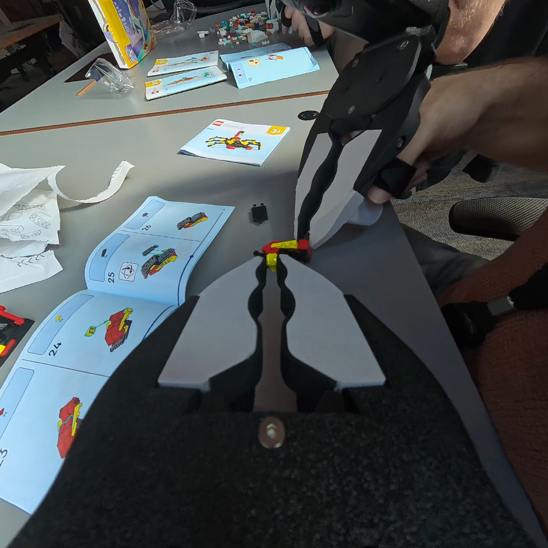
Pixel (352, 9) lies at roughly 13.5 cm from the camera.
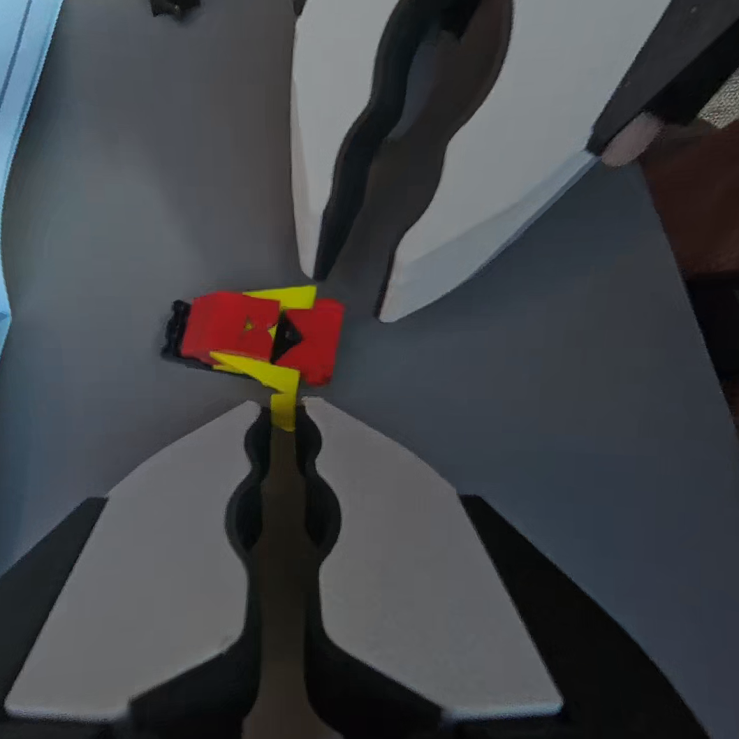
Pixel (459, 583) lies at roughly 7.8 cm from the camera.
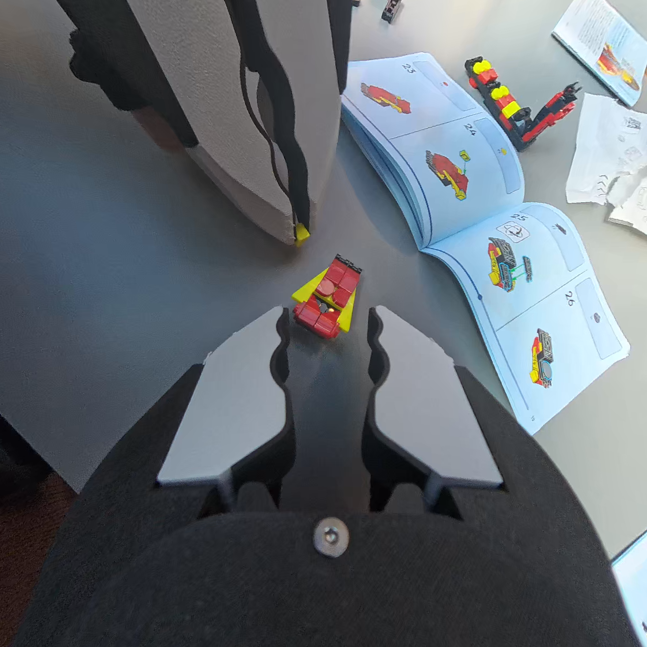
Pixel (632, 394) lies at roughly 19.7 cm from the camera.
